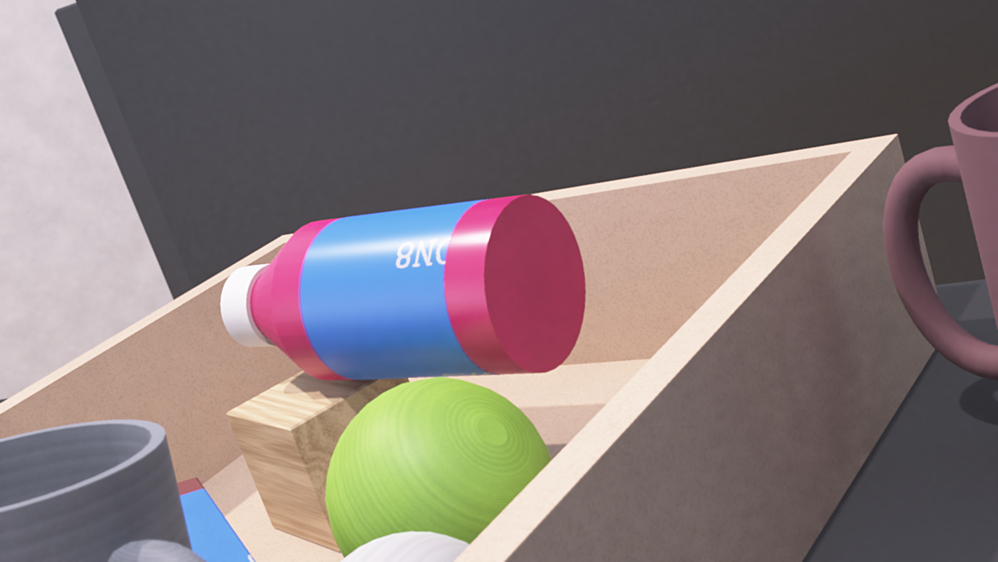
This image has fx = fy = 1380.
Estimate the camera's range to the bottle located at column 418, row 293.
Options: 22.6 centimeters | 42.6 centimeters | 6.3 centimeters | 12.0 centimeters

42.6 centimeters

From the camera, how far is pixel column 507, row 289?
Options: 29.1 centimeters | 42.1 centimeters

42.1 centimeters

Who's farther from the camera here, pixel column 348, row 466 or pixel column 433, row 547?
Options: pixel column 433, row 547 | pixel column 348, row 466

pixel column 348, row 466

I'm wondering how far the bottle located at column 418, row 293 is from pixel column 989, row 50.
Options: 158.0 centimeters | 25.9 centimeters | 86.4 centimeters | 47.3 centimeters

47.3 centimeters

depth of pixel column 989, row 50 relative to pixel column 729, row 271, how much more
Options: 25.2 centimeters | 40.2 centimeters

25.2 centimeters

